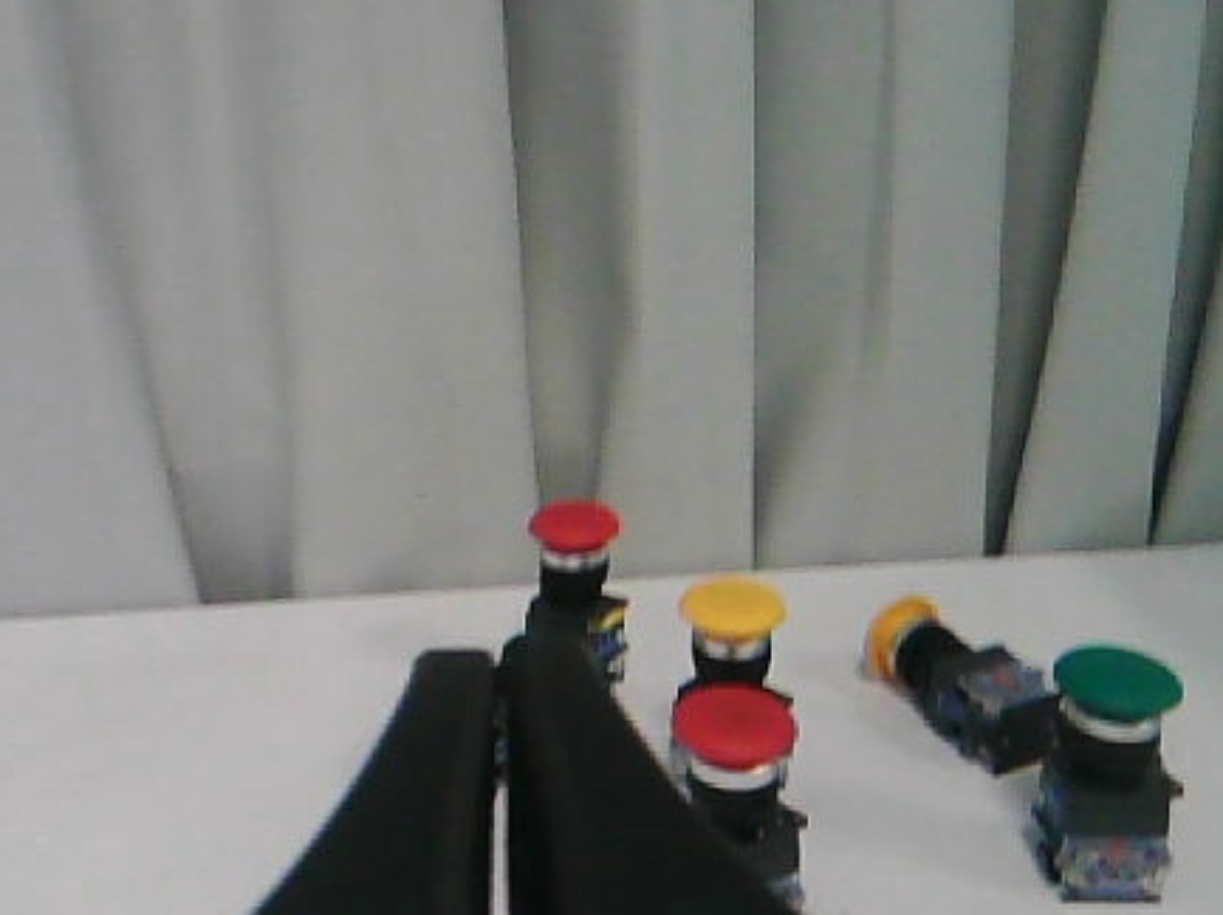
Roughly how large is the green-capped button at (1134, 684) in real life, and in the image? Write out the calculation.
Actual size ≈ 3.6 cm
Edges: (1057, 684), (1179, 684)
Size in pixels = 1179 - 1057 = 122 px
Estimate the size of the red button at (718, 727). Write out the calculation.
Actual size ≈ 3.6 cm
Edges: (673, 727), (795, 727)
Size in pixels = 795 - 673 = 122 px
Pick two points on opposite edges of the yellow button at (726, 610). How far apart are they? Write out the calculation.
Actual size ≈ 3.5 cm
Edges: (682, 610), (783, 610)
Size in pixels = 783 - 682 = 101 px
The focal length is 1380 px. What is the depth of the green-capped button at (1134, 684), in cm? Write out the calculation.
Distance = focal length · actual size / size in pixels = 1380 · 3.6 / 122 = 40.7 cm
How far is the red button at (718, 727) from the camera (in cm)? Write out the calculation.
Distance = focal length · actual size / size in pixels = 1380 · 3.6 / 122 = 40.7 cm
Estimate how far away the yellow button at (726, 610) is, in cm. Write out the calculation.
Distance = focal length · actual size / size in pixels = 1380 · 3.5 / 101 = 47.8 cm
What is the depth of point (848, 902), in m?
0.451
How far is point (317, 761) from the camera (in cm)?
54.0
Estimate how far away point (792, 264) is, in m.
0.650
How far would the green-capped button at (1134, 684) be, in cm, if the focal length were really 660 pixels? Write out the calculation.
Distance = focal length · actual size / size in pixels = 660 · 3.6 / 122 = 19.5 cm
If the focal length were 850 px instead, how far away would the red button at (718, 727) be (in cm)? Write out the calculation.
Distance = focal length · actual size / size in pixels = 850 · 3.6 / 122 = 25.1 cm
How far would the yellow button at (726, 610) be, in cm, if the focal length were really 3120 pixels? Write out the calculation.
Distance = focal length · actual size / size in pixels = 3120 · 3.5 / 101 = 108.1 cm
